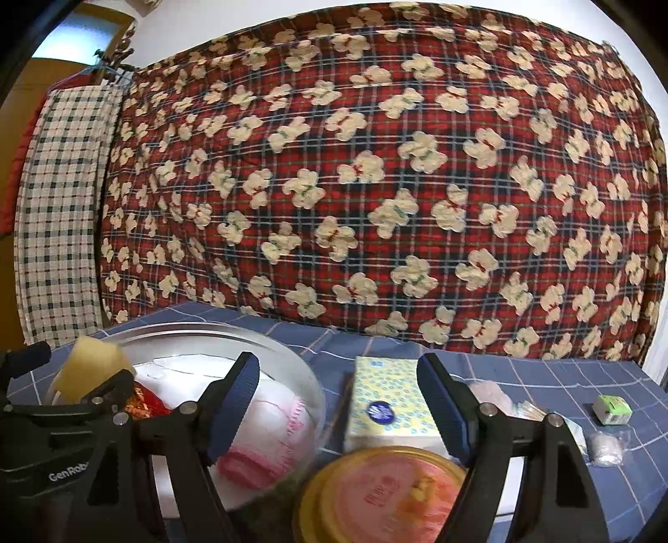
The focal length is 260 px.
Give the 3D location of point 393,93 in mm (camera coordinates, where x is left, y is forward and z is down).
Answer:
(-101, 355, -347)

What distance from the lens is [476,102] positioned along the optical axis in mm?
309

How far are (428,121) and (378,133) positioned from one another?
0.09m

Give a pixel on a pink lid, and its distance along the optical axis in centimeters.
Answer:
[376,493], 11.1 centimeters

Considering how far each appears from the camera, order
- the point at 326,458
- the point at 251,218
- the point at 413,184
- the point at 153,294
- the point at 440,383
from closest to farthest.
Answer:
the point at 440,383 < the point at 326,458 < the point at 413,184 < the point at 251,218 < the point at 153,294

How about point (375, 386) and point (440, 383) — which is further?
point (375, 386)

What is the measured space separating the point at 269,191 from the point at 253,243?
0.10m

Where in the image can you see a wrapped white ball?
(606, 449)

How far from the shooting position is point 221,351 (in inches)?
11.86

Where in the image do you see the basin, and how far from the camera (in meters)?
[251, 338], 0.291 meters

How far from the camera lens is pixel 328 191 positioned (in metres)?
0.40

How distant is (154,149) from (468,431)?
2.627ft

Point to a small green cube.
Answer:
[612,409]

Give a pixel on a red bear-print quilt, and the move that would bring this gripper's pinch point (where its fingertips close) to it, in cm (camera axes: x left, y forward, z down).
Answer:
(376, 188), offset (-6.2, 25.6, -19.5)

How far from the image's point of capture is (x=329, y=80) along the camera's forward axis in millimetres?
379

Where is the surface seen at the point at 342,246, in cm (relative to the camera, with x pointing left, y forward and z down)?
(-0.8, 42.6, -6.9)

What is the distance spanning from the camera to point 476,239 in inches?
14.62

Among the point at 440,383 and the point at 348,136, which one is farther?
the point at 348,136

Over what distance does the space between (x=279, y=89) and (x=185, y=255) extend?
0.45 meters

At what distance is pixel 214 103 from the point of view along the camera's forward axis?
440 mm

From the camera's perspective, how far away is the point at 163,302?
61.1 centimetres

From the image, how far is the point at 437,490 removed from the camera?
10.9 centimetres

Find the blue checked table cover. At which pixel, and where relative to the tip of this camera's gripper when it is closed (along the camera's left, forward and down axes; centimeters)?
[543,376], offset (-35.5, 18.8, 11.7)
